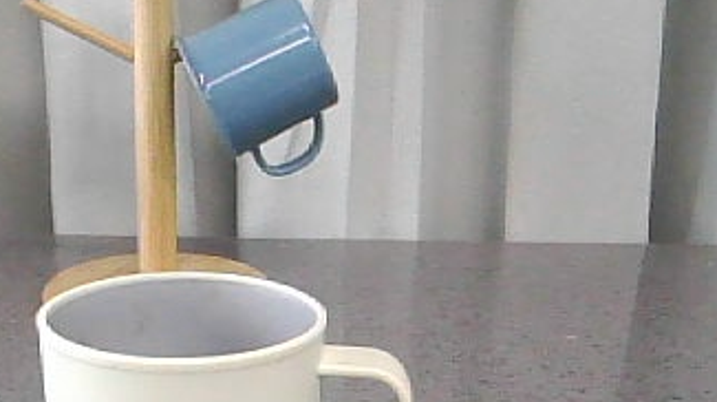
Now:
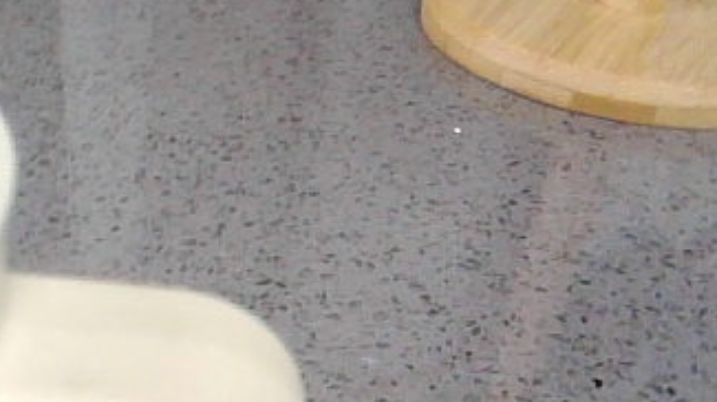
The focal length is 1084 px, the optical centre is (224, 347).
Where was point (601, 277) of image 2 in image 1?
out of view
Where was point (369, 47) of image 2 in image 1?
[2, 315]
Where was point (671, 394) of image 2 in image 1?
out of view
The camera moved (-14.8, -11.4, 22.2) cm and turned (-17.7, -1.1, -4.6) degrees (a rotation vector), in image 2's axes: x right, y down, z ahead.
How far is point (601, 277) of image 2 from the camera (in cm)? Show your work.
In image 1: out of view, so can't triangulate
Estimated depth ~ 25.3 cm
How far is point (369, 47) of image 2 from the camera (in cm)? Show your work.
In image 1: (2, 315)
Lens distortion: small
With the camera's turn undone = (2, 315) rotated by (17.7, 1.1, 4.6) degrees = (28, -52)
Disparity in x = 28 - 369 = -341 px
Pixels from centre = 28 - 224 = -196 px
Depth = (focal length * move right - pixels from centre * move ahead) / disparity = (1084 * (-14.8) - (-196) * 22.2) / (-341) = (-16043.2 - (-4351.2)) / (-341) = -11692 / (-341) = 34.3 cm
